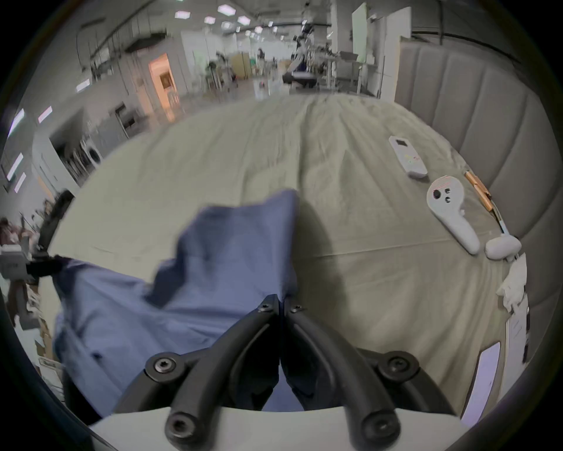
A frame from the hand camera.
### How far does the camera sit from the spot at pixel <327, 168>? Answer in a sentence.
Its depth is about 10.0 inches.

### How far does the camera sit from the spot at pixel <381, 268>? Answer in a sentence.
Its depth is about 6.2 inches.

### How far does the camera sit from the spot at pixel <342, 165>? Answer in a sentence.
Its depth is about 10.0 inches.

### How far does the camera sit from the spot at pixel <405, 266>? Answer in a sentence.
Its depth is about 6.0 inches.

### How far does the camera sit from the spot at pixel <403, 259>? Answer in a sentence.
Its depth is about 6.2 inches.

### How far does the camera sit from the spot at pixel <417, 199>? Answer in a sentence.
Its depth is about 8.0 inches.

